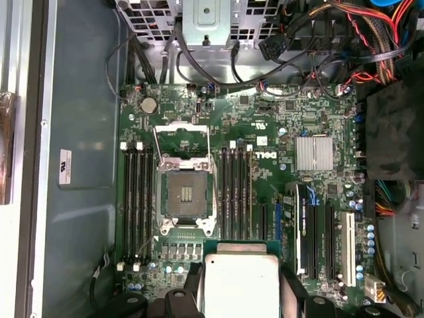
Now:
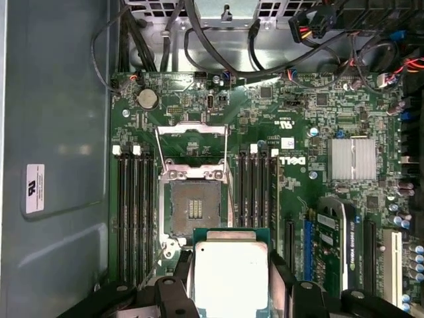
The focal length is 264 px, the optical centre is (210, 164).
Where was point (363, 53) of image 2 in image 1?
[321, 68]
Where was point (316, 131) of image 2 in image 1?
[284, 131]
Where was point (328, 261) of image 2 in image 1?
[289, 232]
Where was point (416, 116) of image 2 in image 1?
[364, 118]
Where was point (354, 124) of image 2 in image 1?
[316, 125]
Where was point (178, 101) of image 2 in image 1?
[173, 107]
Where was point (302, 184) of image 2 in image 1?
[274, 174]
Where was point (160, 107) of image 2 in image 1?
[159, 112]
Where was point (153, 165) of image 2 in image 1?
[152, 159]
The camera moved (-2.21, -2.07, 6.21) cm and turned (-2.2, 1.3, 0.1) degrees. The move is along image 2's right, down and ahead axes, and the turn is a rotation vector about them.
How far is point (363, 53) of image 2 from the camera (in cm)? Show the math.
In image 1: (321, 68)
Lens distortion: small
Corrected for the turn = (321, 68) rotated by (2.2, -1.3, -0.1) degrees = (315, 57)
Disparity in x = 315 - 363 = -48 px
Pixels from centre = 315 - 210 = 105 px
Depth = (focal length * move right - pixels from centre * move ahead) / disparity = (264 * (-2.21) - 105 * 6.21) / (-48) = (-583.44 - 652.05) / (-48) = -1235.49 / (-48) = 25.7 cm
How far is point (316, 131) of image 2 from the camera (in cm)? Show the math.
In image 1: (284, 131)
Lens distortion: small
Corrected for the turn = (284, 131) rotated by (2.2, -1.3, -0.1) degrees = (278, 121)
Disparity in x = 278 - 316 = -38 px
Pixels from centre = 278 - 210 = 68 px
Depth = (focal length * move right - pixels from centre * move ahead) / disparity = (264 * (-2.21) - 68 * 6.21) / (-38) = (-583.44 - 422.28) / (-38) = -1005.72 / (-38) = 26.5 cm
